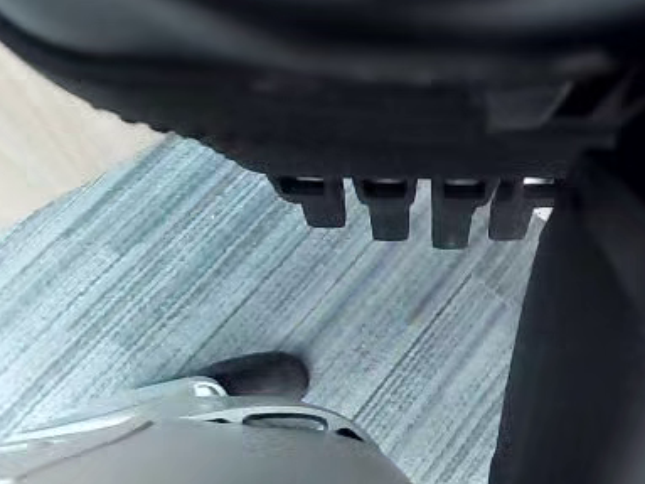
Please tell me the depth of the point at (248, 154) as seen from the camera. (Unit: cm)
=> Close to 7.6 centimetres.
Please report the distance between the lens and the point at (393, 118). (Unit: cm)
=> Around 5.5 centimetres.
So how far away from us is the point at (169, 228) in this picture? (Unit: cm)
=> About 62.3 centimetres.
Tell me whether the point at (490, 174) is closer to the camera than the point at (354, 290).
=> Yes.
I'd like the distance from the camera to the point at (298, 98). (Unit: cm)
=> Looks like 5.2 centimetres.
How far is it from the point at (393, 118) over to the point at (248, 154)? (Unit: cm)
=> The distance is about 2.7 centimetres.
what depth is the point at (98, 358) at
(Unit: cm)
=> I'd say 58.8 centimetres.
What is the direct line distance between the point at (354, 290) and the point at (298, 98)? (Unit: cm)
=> About 54.9 centimetres, straight-line.
